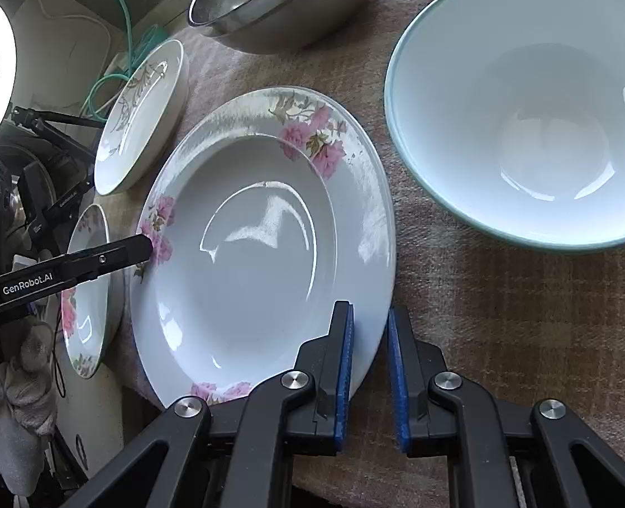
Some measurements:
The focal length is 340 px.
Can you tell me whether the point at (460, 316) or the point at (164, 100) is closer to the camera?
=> The point at (460, 316), by the look of it.
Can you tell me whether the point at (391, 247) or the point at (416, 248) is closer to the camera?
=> The point at (391, 247), by the look of it.
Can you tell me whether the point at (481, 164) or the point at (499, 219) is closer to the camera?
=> The point at (499, 219), by the look of it.
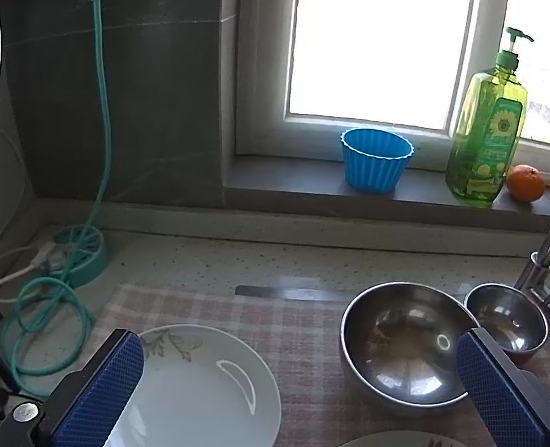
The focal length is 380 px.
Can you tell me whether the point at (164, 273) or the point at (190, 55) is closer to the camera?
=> The point at (190, 55), by the look of it.
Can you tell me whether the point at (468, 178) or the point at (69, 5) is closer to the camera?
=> The point at (69, 5), by the look of it.
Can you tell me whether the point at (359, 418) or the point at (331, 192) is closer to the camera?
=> The point at (359, 418), by the look of it.
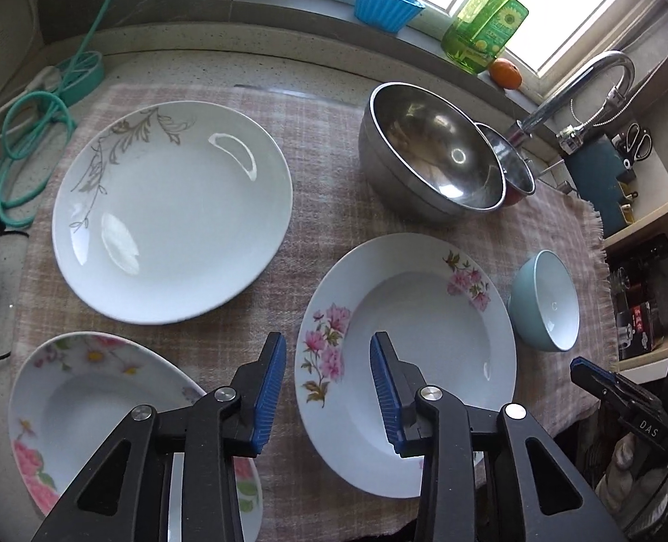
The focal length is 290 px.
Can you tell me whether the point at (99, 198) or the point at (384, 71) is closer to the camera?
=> The point at (99, 198), by the look of it.
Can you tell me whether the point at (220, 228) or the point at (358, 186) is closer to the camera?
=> The point at (220, 228), by the look of it.
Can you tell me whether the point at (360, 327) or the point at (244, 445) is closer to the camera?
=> The point at (244, 445), by the look of it.
